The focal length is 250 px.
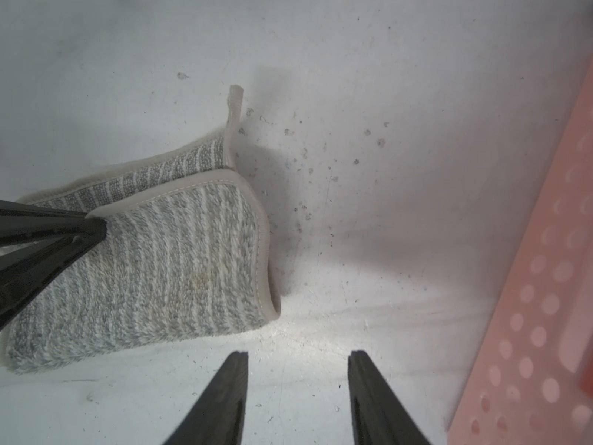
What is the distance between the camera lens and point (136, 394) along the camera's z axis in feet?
0.655

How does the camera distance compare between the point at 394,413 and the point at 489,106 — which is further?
the point at 489,106

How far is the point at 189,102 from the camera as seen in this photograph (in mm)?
178

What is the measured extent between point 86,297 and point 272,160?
0.150 meters

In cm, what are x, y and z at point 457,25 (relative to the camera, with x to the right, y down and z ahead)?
(9.6, -10.9, 14.6)

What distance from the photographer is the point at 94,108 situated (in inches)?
7.59

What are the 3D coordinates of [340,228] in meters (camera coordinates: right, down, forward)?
(0.029, 0.004, 0.164)

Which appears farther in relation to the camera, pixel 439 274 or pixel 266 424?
pixel 266 424

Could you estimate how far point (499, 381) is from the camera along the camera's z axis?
0.422 ft

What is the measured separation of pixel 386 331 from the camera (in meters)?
0.163

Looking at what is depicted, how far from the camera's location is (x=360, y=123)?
6.24 inches

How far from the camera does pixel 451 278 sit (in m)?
0.154

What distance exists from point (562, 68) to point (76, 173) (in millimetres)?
329

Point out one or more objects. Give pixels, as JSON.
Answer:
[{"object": "pink perforated plastic basket", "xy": [586, 230]}]

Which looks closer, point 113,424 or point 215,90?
point 215,90

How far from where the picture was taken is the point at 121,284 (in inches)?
6.44

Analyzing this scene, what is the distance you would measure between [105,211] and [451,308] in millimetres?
223

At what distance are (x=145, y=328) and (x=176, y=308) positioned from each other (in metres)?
0.026
